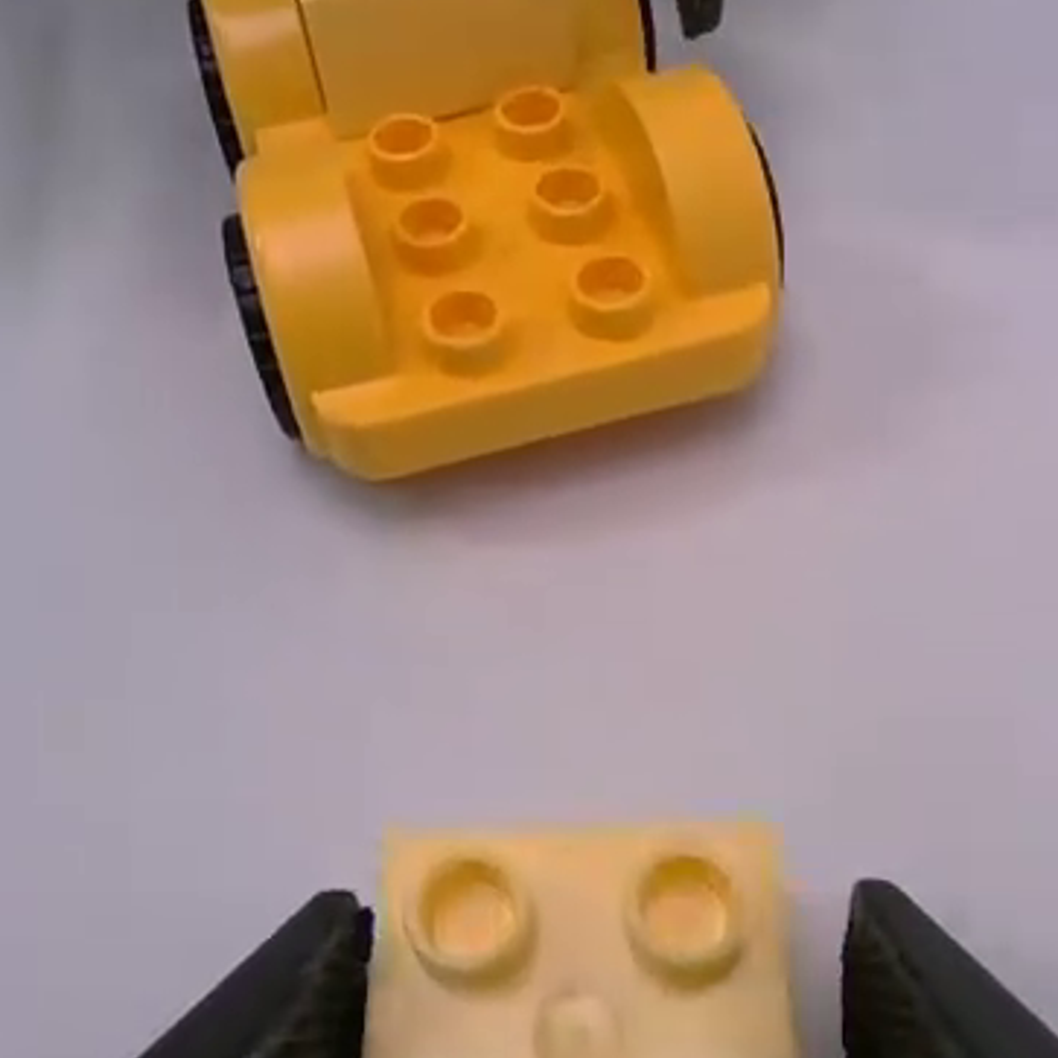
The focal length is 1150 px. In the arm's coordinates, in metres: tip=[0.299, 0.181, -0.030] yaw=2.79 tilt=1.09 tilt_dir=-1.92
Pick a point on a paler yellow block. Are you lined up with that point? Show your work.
Paler yellow block: pixel (581, 1041)
Going straight down, the gripper lands at: (609, 951)
Error right in the image ≈ -0.002 m
Error up in the image ≈ -0.008 m
Image right, in the arm's axes = (cos(yaw), sin(yaw)) = (cos(2.79), sin(2.79)) = (-0.939, 0.344)
Image up, in the arm's axes = (-sin(yaw), cos(yaw)) = (-0.344, -0.939)
Move = error right * image right + error up * image up = -0.002 * (-0.939, 0.344) + (-0.008) * (-0.344, -0.939) = (0.005, 0.007) m
Target = tip + move = (0.299, 0.181) + (0.005, 0.007) = (0.304, 0.188) m
Distance to move = sqrt(0.005^2 + 0.007^2) = 0.009 m
Lined up (within 0.02 m)? 0.009 < 0.02, so yes
